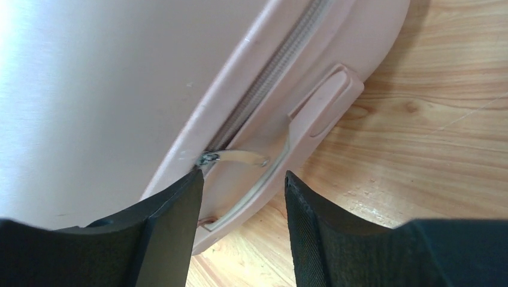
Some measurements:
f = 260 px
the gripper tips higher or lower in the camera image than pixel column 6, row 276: Higher
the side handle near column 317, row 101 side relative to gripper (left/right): Right
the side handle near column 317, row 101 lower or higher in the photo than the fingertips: Higher
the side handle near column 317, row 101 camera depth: 155 millimetres
